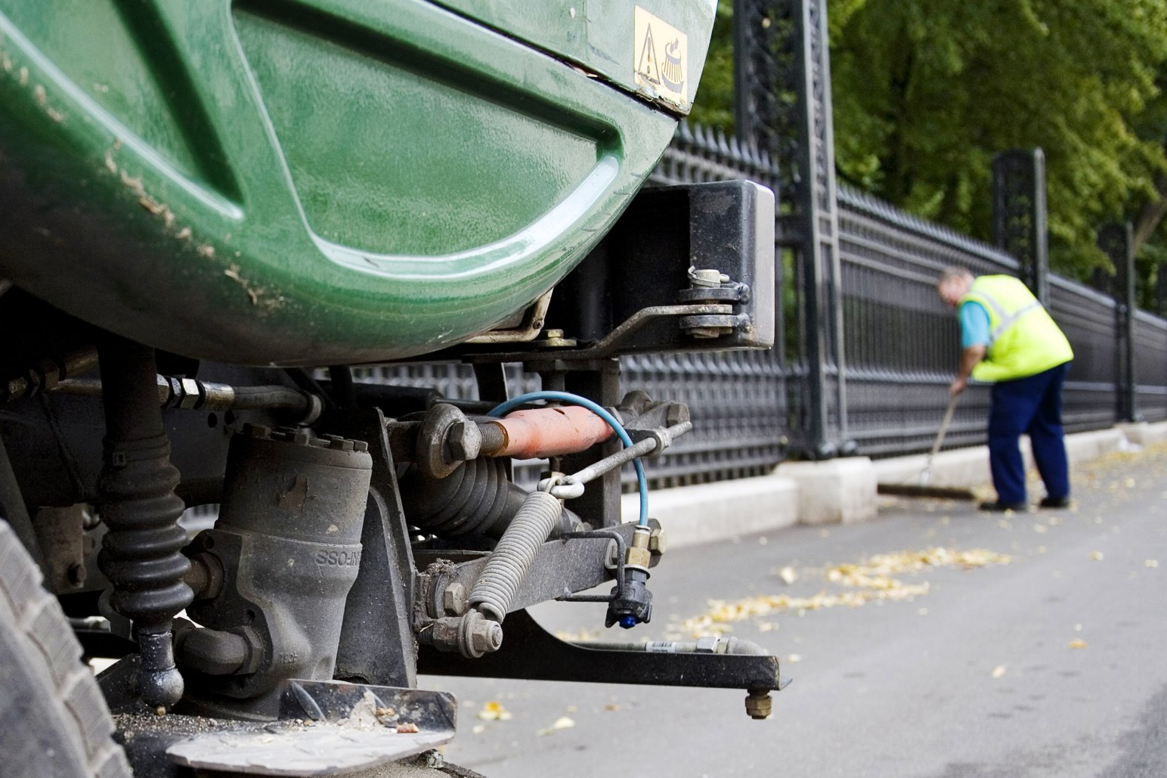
<question>Would the blue hydraulic hose make it through a 0.03 m-wide passage?</question>
<answer>Yes</answer>
<question>camera to the blue hydraulic hose distance pls</question>
<answer>About 2.32 m</answer>
